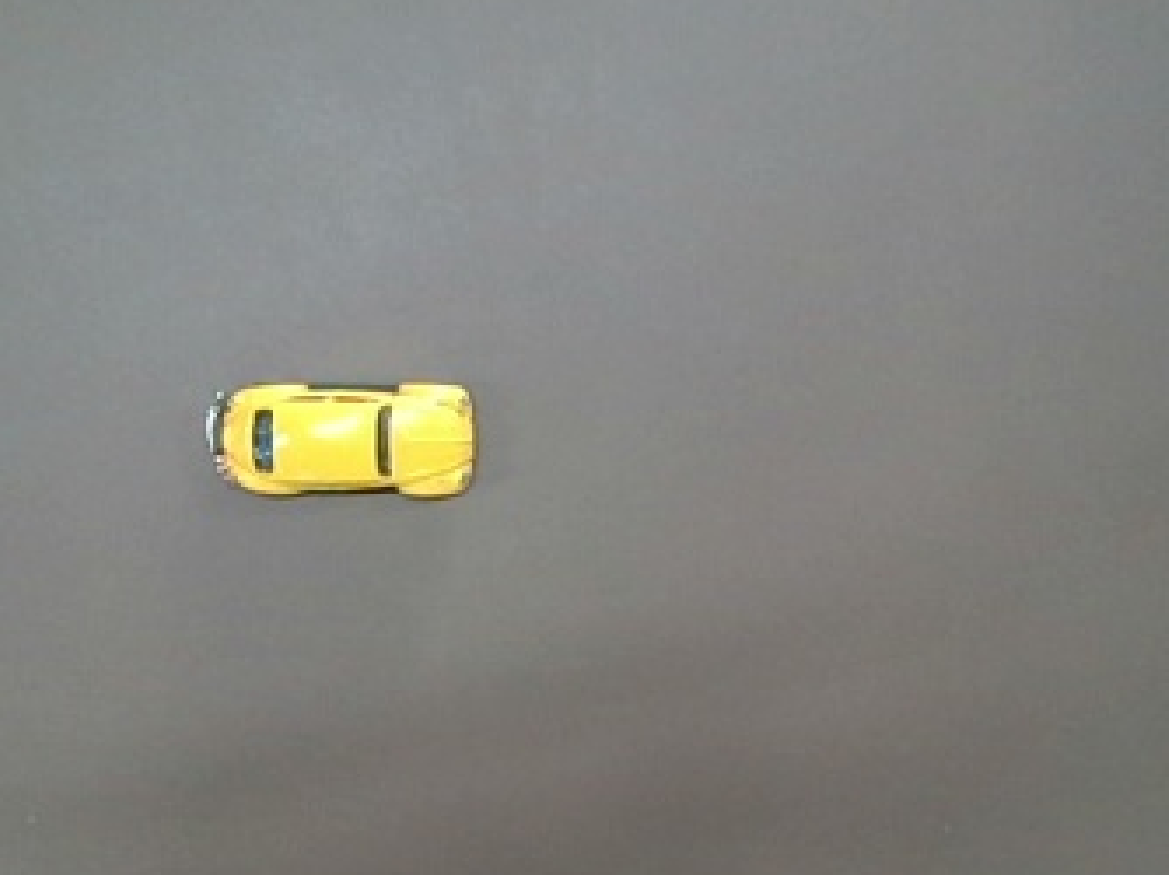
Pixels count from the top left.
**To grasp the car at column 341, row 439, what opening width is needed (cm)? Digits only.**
4.4

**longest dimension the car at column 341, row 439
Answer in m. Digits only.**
0.115

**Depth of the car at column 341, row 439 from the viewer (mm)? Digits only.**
562

